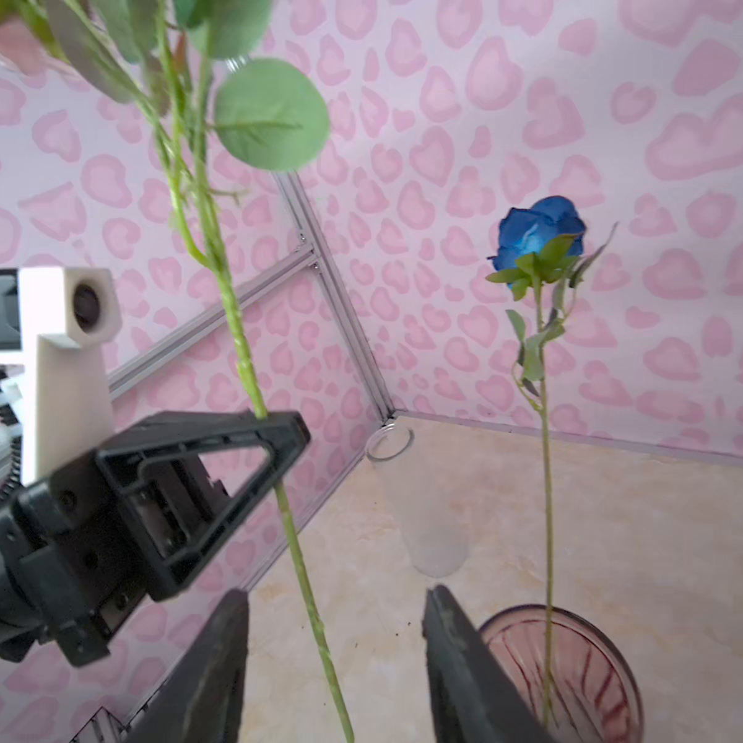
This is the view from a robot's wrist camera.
1. Suppose the left side of the image were blacked out. Would the dark blue bloom be hidden?
No.
2. If this image were spun half a turn, would the gripper appear left of the vase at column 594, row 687?
No.
